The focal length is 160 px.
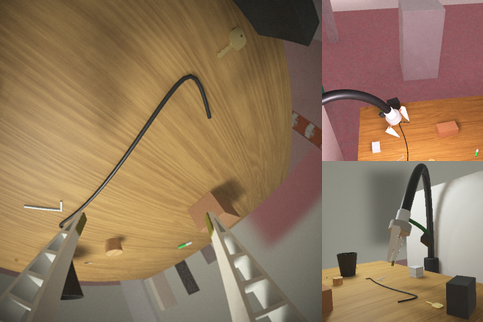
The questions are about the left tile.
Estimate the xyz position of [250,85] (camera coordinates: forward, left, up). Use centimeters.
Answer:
(18.3, -12.0, 10.1)

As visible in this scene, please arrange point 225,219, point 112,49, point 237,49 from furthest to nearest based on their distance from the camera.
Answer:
point 225,219 > point 237,49 > point 112,49

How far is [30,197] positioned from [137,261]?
39.2 cm

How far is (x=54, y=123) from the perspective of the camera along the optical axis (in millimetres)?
128

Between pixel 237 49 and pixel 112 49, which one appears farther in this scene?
pixel 237 49

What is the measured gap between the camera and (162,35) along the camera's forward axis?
0.115 metres

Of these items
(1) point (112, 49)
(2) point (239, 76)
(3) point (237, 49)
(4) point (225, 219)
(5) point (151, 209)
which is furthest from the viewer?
(4) point (225, 219)

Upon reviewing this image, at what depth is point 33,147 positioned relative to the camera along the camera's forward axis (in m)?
0.131

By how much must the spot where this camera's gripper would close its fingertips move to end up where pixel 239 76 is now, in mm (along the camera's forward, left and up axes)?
(46, -110, 149)

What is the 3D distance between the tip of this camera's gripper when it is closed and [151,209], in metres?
0.152

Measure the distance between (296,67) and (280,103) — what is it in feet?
6.718

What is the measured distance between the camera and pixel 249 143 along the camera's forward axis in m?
0.261

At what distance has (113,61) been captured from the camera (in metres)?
0.117

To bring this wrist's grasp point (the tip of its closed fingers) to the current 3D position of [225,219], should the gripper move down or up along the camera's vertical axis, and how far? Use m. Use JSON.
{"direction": "down", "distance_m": 0.073}

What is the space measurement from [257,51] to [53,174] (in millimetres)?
289

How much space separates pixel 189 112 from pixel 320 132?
1.386 metres

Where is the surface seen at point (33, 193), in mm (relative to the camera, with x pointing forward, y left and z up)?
(161, 162, -41)

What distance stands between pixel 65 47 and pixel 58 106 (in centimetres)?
5.3

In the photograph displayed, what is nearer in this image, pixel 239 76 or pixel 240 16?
pixel 240 16

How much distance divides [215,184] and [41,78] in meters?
0.309

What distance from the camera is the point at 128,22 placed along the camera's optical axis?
3.88 inches

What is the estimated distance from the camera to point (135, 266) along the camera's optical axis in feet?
1.536

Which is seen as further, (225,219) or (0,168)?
(225,219)

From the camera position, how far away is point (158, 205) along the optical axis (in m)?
0.270

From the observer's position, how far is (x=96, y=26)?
92 mm

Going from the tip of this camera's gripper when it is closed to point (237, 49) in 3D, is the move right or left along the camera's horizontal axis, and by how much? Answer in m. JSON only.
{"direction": "right", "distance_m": 0.099}

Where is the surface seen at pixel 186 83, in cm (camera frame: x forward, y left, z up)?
(15.4, -2.6, 7.9)
